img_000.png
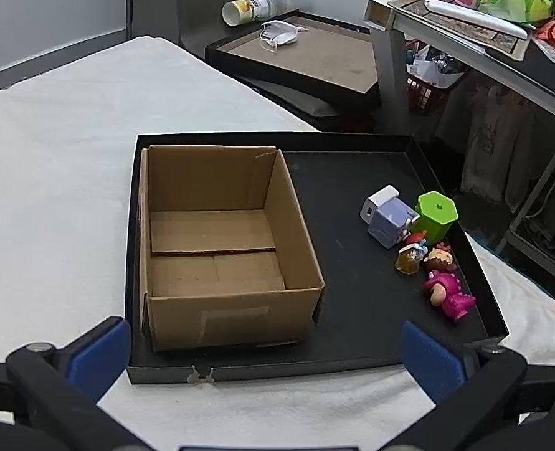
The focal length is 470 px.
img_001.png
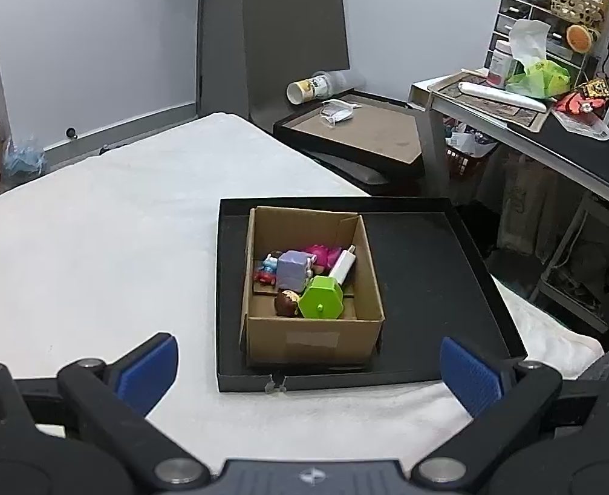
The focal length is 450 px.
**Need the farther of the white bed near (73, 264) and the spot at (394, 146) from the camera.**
The spot at (394, 146)

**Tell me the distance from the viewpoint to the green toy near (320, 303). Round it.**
0.53 m

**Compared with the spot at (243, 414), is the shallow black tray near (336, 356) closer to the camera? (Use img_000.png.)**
No

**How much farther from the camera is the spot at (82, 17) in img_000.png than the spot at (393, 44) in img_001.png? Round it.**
0.41 m

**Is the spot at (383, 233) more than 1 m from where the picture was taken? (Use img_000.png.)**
No

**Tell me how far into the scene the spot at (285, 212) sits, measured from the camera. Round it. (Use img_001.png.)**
0.59 m

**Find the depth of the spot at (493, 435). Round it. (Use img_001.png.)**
0.07 m

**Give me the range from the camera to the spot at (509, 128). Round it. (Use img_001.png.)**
0.60 m

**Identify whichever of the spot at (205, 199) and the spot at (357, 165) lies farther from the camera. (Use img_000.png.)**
The spot at (357, 165)

